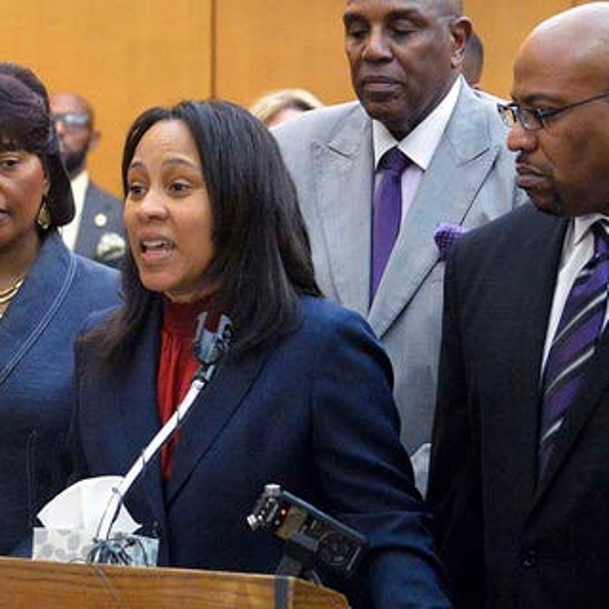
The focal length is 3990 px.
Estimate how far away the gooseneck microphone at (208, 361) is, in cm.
577.0
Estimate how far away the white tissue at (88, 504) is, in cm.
566.8
